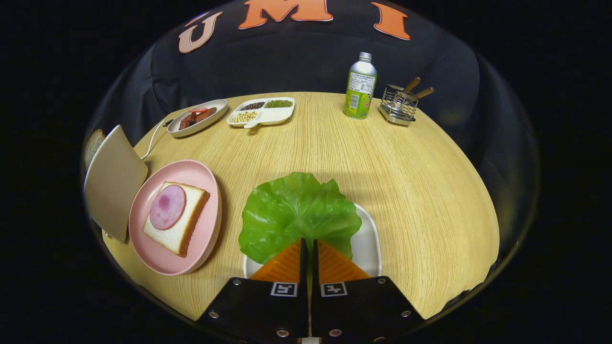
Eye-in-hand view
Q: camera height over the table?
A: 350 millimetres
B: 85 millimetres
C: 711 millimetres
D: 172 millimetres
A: D
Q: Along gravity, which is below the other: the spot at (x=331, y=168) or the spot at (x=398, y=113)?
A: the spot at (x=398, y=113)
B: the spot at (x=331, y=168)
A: B
